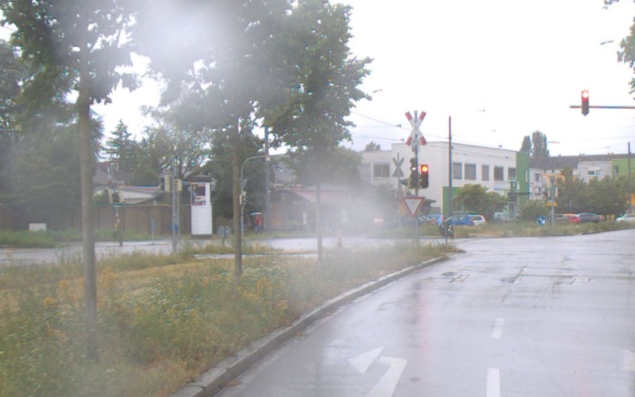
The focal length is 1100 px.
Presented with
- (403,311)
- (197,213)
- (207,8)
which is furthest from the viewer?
(197,213)

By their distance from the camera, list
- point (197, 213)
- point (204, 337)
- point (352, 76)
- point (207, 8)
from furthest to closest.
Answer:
point (197, 213) → point (352, 76) → point (207, 8) → point (204, 337)

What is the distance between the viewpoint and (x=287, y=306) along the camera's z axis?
14992 millimetres

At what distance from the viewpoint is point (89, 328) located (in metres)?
10.3

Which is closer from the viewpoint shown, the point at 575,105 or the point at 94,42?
the point at 94,42

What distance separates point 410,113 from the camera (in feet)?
137

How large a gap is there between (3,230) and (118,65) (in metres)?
62.9

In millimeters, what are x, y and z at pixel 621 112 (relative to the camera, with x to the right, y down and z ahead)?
(11299, -3048, 40757)

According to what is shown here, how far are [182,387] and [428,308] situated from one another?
1117 inches

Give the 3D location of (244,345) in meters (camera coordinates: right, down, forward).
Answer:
(-0.79, 1.52, 11.95)

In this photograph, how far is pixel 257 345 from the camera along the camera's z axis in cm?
1213

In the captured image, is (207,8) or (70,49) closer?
(70,49)

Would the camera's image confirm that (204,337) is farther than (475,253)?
No

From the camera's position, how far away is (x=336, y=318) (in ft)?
53.8

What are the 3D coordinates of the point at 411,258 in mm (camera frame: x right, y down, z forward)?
(2776, 1693, 32489)

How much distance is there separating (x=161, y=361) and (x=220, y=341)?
4.00ft

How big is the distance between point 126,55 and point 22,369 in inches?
149

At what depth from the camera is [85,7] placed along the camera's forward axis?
10218mm

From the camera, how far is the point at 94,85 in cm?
1048

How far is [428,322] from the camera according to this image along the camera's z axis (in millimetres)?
36895

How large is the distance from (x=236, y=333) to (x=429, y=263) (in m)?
22.9

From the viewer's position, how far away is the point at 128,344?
996 centimetres

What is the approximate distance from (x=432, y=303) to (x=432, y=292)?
1.16 feet
